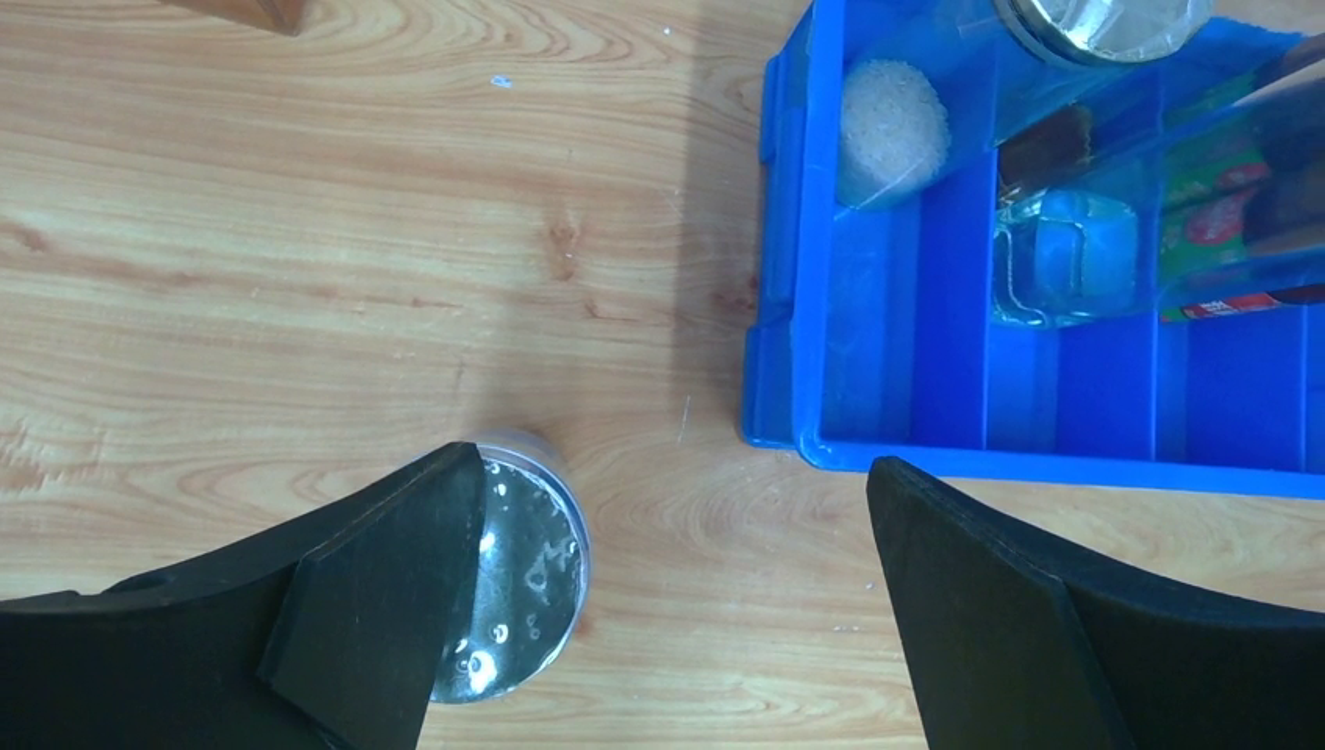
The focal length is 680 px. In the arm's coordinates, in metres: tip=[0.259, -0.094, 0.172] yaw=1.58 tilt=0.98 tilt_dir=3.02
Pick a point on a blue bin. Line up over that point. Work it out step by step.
Blue bin: at (1133, 402)
Where the gripper would land: (604, 455)
Gap right in the image: about 0.231 m
Gap up in the image: about 0.028 m
Image right, in the arm's axes = (cos(yaw), sin(yaw)) = (cos(1.58), sin(1.58)) = (-0.009, 1.000)
Image up, in the arm's axes = (-sin(yaw), cos(yaw)) = (-1.000, -0.009)
Move = gap right * image right + gap up * image up = 0.231 * (-0.009, 1.000) + 0.028 * (-1.000, -0.009) = (-0.030, 0.231) m
Goal = tip + move = (0.259, -0.094) + (-0.030, 0.231) = (0.229, 0.137) m
Distance to move = sqrt((-0.030)^2 + 0.231^2) = 0.233 m
Lined up to begin with (within 0.02 m)? 0.233 >= 0.02, so no
